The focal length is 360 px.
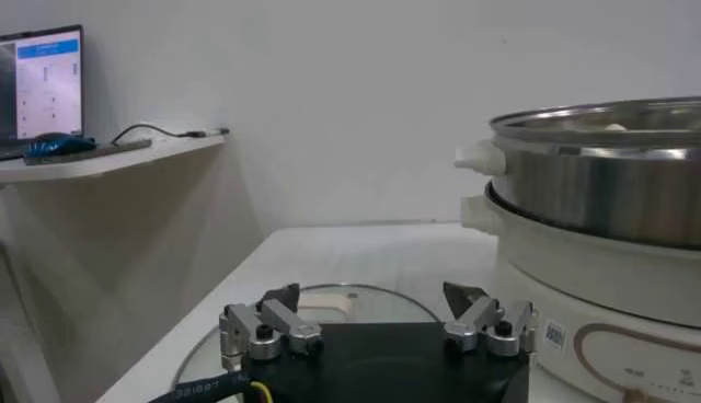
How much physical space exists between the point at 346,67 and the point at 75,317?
0.977 metres

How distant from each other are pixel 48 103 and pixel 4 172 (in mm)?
384

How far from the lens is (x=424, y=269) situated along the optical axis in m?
0.537

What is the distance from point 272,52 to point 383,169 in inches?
12.20

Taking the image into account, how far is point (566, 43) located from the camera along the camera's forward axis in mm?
593

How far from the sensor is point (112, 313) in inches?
36.99

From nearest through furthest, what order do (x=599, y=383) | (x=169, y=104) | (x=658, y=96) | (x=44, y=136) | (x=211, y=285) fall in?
(x=599, y=383) < (x=44, y=136) < (x=658, y=96) < (x=169, y=104) < (x=211, y=285)

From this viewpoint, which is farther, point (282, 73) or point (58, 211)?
point (58, 211)

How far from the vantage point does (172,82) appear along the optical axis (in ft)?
2.424

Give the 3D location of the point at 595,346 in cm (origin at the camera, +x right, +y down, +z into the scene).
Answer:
(18.3, 10.7, 26.9)

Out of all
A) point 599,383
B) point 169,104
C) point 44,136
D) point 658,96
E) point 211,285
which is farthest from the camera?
point 211,285

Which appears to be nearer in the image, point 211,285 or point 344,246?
point 344,246

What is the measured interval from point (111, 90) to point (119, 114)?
5.2cm

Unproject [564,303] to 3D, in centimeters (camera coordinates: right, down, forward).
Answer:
(16.8, 7.9, 28.4)

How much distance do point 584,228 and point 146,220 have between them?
876 millimetres

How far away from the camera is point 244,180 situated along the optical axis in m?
0.768

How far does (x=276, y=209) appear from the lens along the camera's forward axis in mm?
774

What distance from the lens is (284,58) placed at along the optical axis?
684mm

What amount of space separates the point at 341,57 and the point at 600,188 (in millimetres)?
536

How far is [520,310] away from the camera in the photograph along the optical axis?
172 millimetres

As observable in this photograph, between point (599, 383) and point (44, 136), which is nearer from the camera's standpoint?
point (599, 383)

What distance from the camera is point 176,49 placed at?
71.8 centimetres

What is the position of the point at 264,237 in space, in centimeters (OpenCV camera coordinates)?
(-19.9, 7.1, 79.9)
